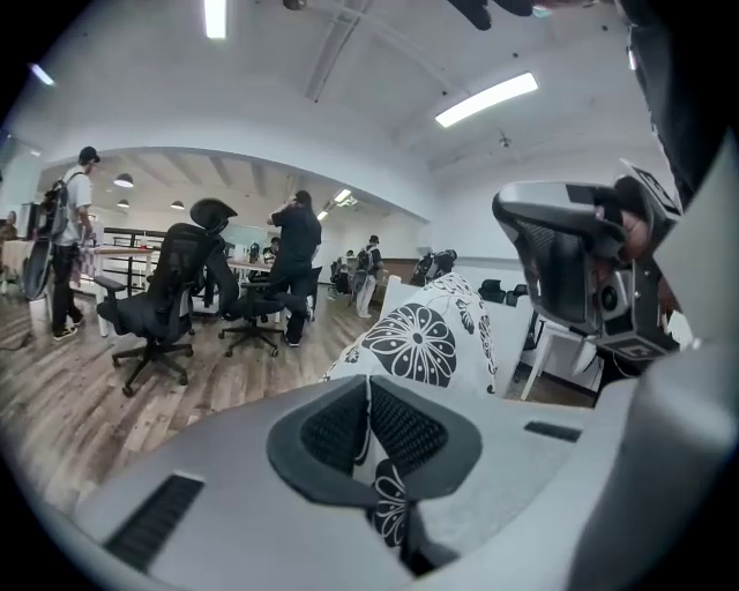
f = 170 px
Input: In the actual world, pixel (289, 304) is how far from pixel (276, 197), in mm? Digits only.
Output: 5199
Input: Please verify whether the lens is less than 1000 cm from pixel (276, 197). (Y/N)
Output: Y.
